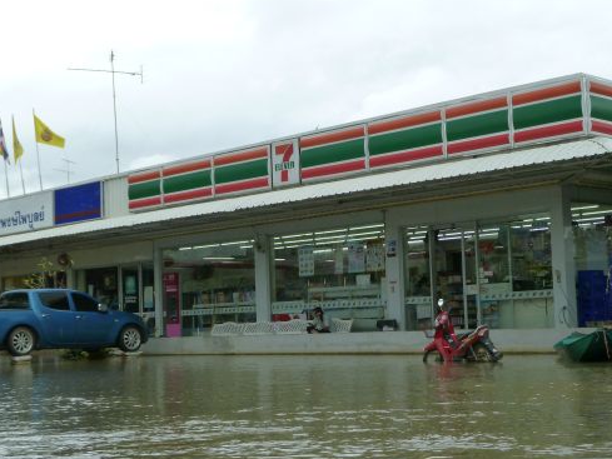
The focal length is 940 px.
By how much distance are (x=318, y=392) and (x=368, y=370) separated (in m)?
3.89

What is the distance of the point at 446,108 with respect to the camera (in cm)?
2084

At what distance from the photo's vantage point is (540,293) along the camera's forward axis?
63.6 ft

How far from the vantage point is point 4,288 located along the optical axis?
119 ft

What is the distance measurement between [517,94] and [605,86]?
1733mm

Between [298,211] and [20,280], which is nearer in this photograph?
[298,211]

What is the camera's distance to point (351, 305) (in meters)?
23.3

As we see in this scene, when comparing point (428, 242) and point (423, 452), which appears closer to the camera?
point (423, 452)

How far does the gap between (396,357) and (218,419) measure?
37.8 feet

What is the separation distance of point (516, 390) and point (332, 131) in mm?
13790

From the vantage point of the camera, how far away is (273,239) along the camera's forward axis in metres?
25.5

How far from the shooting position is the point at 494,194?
20150 mm

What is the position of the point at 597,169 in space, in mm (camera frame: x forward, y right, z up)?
(19022, 5908, 1217)

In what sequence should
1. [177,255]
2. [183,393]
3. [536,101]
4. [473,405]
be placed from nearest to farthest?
[473,405]
[183,393]
[536,101]
[177,255]

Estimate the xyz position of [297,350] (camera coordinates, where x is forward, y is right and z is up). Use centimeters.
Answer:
(2344, -22, -304)

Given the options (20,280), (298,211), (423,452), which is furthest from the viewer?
(20,280)

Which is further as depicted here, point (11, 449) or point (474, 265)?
point (474, 265)

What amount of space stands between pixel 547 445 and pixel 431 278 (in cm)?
1520

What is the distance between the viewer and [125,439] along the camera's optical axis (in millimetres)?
7524

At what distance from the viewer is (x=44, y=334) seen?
22884 millimetres

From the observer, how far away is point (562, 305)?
1874cm

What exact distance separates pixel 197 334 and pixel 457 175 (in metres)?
12.1

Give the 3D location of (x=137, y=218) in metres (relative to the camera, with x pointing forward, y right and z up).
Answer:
(27.52, -4.94, 0.33)
